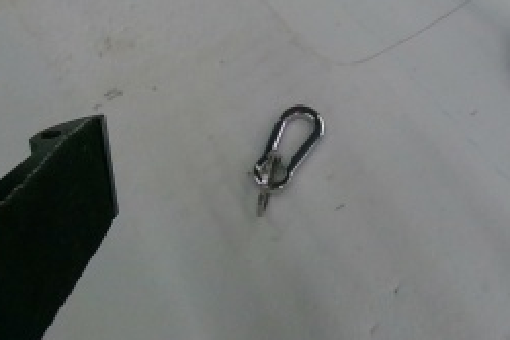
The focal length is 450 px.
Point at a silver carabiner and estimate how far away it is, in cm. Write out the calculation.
Location: (271, 175)
Edge pixels: (267, 148), (296, 170)
Size in the image = sqrt((296 - 267)**2 + (170 - 148)**2) = 36 px
Real size ~ 1.8 cm
Depth = focal length * real size / size in the image = 450 * 1.8 / 36 = 22.5 cm
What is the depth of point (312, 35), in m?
0.249
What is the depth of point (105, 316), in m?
0.181
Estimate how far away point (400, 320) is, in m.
0.184
